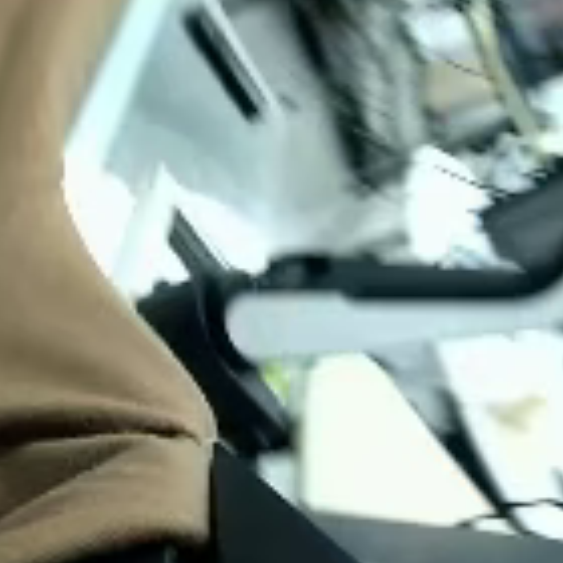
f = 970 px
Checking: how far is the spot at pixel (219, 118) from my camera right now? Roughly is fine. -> Roughly 109cm from the viewpoint.
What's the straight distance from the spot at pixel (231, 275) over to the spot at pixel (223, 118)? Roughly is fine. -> Just about 41cm.
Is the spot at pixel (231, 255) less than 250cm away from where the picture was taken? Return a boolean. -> True
